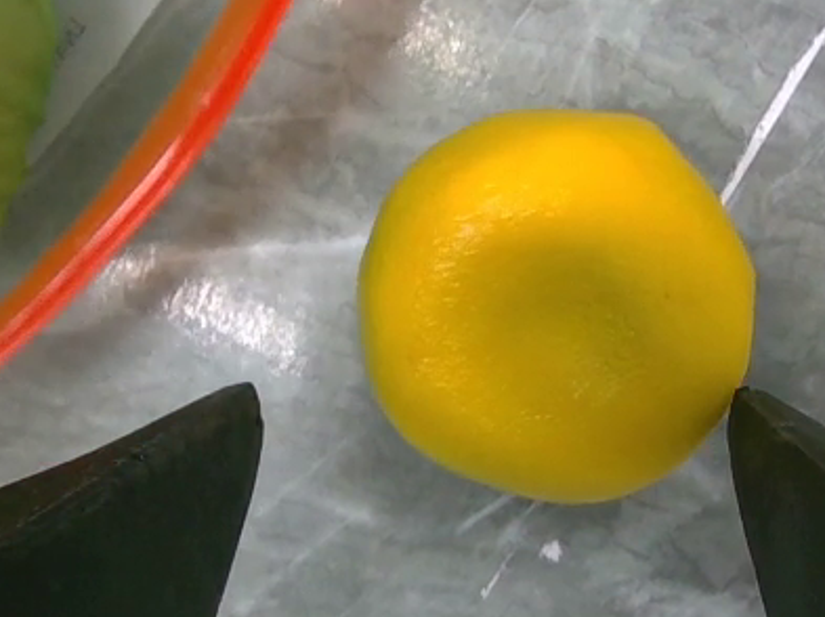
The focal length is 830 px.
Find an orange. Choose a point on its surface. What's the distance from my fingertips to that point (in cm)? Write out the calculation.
Where the fingertips would meet: pixel (490, 409), depth ≈ 14.9 cm
Orange: pixel (557, 301), depth ≈ 14.8 cm
Ahead = object depth - fingertip depth = 14.8 - 14.9 = -0.1 cm
Right of the fingertips ≈ 1.2 cm
Down from the fingertips ≈ -1.9 cm
Distance = √(ahead² + right² + down²) = √((-0.1)² + 1.2² + (-1.9)²) = 2.2 cm
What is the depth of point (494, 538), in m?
0.201
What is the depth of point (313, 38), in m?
0.178
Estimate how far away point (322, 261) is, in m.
0.187
